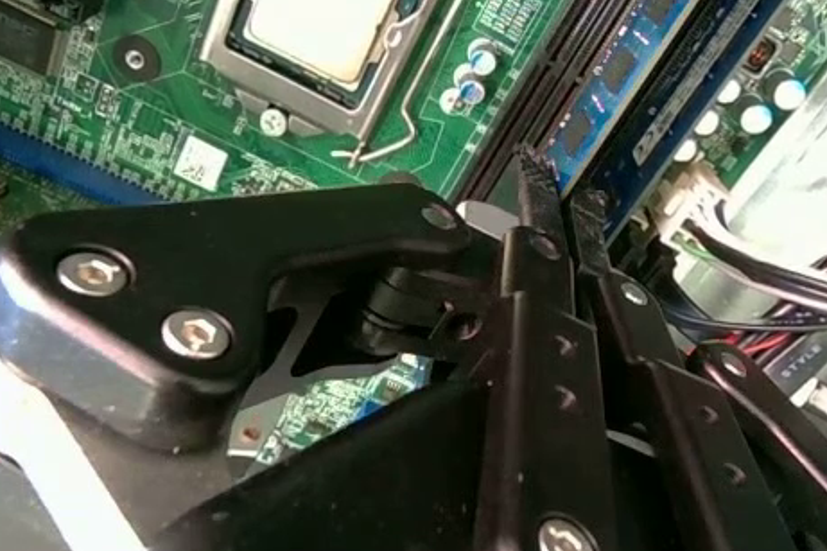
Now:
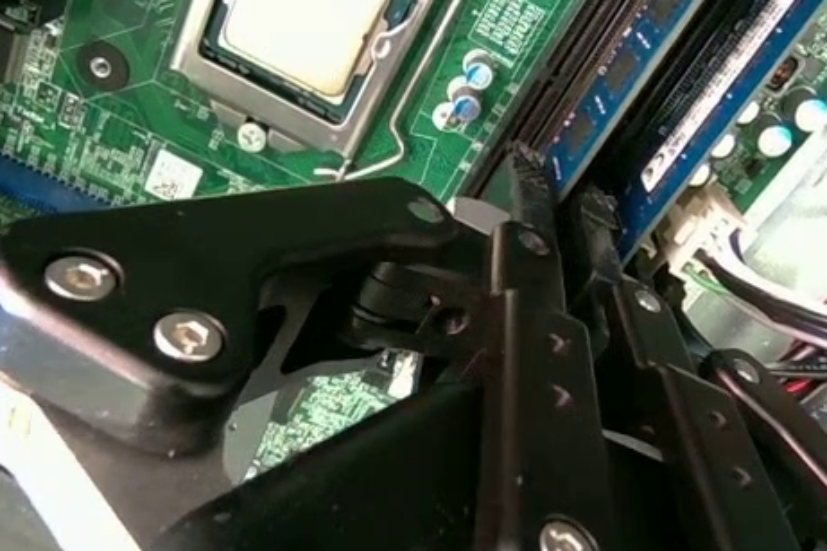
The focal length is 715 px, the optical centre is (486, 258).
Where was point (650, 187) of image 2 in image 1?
[640, 162]
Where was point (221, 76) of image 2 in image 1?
[246, 66]
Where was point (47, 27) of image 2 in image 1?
[86, 23]
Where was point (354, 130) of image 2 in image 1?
[368, 114]
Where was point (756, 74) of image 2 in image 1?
[734, 55]
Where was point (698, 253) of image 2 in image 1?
[686, 223]
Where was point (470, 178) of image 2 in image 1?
[476, 158]
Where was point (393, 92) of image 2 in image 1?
[404, 79]
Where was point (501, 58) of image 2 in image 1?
[503, 46]
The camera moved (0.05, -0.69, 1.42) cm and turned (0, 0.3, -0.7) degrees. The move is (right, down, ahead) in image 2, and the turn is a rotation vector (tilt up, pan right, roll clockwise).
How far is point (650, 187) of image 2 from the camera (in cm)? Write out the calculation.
Same point in image 1: (640, 162)
Lens distortion: small
Without the rotation = (640, 162) rotated by (0, -0.3, 0.7) degrees = (637, 164)
Parallax in y = 164 - 187 = -23 px
Pixels from centre = 164 - 258 = -94 px
Depth = (focal length * move down - pixels from centre * move ahead) / parallax = (715 * (-0.69) - (-94) * 1.42) / (-23) = (-493.35 - (-133.48)) / (-23) = -359.87 / (-23) = 15.6 cm
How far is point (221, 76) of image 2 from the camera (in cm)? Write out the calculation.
Same point in image 1: (246, 66)
Lens distortion: small
Without the rotation = (246, 66) rotated by (0, -0.3, 0.7) degrees = (244, 63)
Parallax in x = 244 - 221 = 23 px
Pixels from centre = 244 - 486 = -242 px
Depth = (focal length * move right - pixels from centre * move ahead) / parallax = (715 * 0.05 - (-242) * 1.42) / 23 = (35.75 - (-343.64)) / 23 = 379.39 / 23 = 16.5 cm
